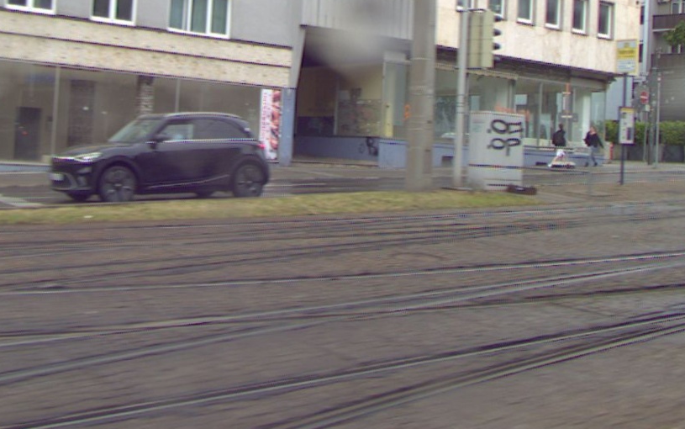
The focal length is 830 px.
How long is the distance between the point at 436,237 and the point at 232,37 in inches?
654

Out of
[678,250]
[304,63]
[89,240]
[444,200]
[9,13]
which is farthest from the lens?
[304,63]

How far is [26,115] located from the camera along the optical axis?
104 ft

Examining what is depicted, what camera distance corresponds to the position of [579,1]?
111 ft

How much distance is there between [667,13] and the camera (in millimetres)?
61523

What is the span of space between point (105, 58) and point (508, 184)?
12.1 metres

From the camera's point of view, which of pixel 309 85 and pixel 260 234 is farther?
pixel 309 85

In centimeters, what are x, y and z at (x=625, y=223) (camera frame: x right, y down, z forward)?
(363, 7, 1164)

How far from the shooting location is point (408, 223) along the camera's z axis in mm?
10728

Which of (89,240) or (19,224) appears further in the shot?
(19,224)

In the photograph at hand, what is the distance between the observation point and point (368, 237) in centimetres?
954

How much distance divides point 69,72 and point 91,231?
65.5ft

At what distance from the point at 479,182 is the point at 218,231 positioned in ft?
25.9

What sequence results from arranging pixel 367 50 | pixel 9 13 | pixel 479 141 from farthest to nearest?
1. pixel 367 50
2. pixel 9 13
3. pixel 479 141

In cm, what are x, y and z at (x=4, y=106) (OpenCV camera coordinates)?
(-1220, -364, 2837)

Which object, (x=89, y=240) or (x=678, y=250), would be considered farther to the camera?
(x=678, y=250)

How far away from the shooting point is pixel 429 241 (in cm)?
947

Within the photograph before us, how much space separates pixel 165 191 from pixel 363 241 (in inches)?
194

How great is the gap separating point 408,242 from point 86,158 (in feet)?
22.0

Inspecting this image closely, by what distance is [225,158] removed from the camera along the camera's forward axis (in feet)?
50.1

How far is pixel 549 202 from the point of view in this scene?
45.9ft

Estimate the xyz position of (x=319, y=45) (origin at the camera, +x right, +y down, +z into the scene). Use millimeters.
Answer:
(-887, -6178, 31384)

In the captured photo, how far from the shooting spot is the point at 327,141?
101 ft
